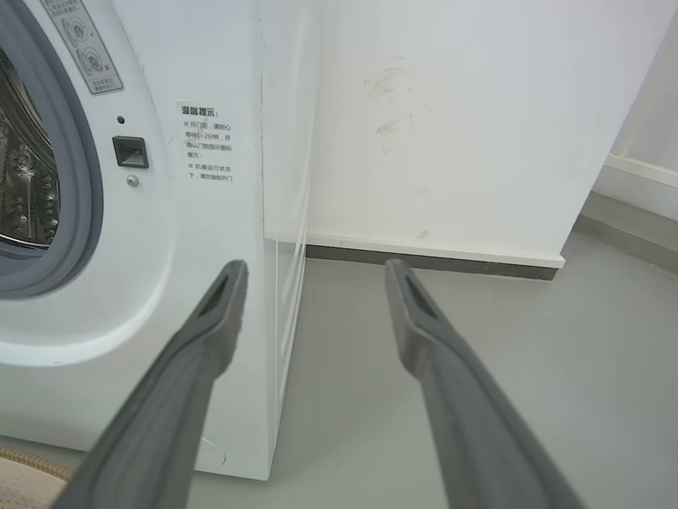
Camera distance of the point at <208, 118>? 20.9cm
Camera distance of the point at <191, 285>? 28.3cm
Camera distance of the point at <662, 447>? 60.8cm
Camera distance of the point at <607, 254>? 116.0cm
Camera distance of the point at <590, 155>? 82.5cm
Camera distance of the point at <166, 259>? 27.4cm
